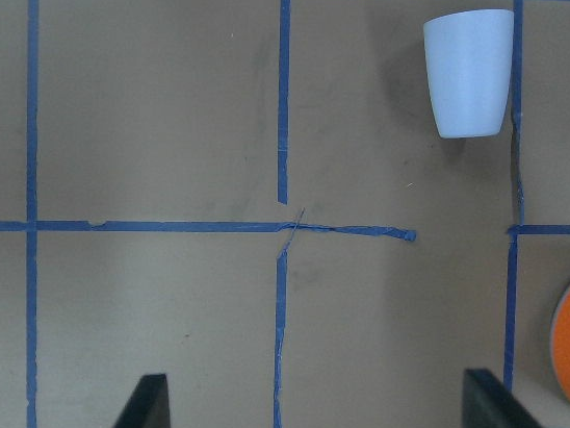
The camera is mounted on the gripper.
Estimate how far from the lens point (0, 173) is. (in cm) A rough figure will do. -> 46 centimeters
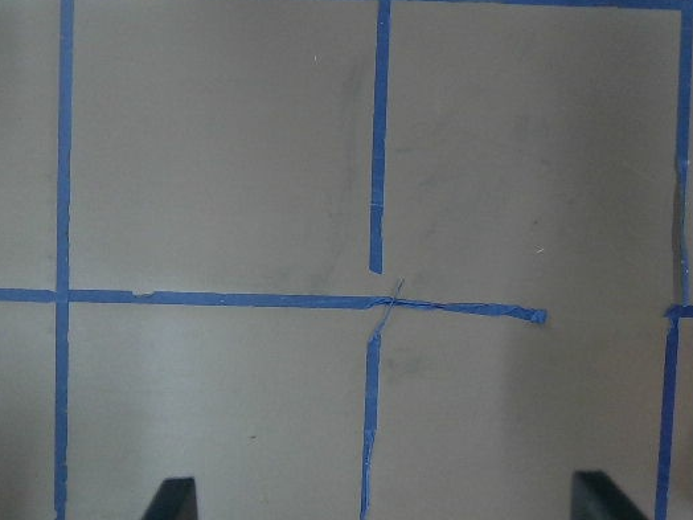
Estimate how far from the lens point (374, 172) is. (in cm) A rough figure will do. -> 48 centimeters
